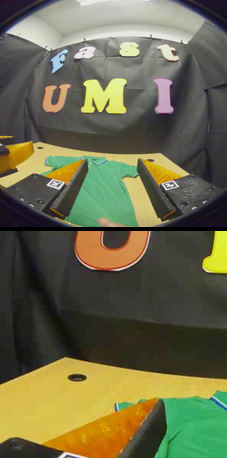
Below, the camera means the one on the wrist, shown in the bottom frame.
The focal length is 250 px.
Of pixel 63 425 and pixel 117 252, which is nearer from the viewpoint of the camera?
pixel 63 425

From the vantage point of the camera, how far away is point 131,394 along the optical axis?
1.985 ft

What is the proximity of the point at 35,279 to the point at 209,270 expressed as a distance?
0.589 m

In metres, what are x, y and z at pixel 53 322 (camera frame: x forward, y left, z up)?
(0.844, 0.211, 0.069)

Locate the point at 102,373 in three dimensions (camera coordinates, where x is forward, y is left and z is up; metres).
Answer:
(0.722, 0.036, -0.095)

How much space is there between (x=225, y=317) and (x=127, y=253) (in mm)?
343

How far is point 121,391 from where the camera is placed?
0.623 meters

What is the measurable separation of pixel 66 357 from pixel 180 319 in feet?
1.436

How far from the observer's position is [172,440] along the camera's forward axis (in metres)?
0.420

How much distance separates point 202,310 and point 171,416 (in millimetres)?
319

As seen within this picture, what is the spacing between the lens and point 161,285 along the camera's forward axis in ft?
2.079

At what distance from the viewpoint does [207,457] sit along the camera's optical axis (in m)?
0.366

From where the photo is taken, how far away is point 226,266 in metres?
0.540

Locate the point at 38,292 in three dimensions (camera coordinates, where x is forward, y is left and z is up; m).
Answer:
(0.834, 0.276, 0.176)

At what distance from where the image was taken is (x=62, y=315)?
813mm

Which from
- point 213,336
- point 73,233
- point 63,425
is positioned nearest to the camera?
point 63,425

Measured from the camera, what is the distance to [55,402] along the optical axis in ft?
1.884

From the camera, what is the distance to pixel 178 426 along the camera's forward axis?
0.457 meters

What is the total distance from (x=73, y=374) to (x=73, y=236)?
0.477 meters

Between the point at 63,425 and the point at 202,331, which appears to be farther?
the point at 202,331

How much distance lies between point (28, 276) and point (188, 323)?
591 mm

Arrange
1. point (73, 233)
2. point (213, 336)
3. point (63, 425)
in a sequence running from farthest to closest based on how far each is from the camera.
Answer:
point (73, 233)
point (213, 336)
point (63, 425)
